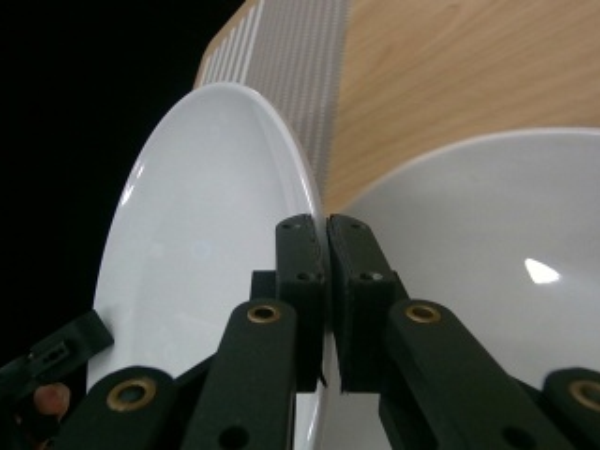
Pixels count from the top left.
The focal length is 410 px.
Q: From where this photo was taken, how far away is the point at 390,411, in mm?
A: ~73 mm
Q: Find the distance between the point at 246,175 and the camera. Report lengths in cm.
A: ~18.8 cm
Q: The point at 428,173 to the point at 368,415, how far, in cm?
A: ~9.3 cm
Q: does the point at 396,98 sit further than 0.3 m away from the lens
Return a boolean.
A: False
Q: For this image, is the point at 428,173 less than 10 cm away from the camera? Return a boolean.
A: False
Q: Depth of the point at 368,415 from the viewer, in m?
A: ~0.152 m
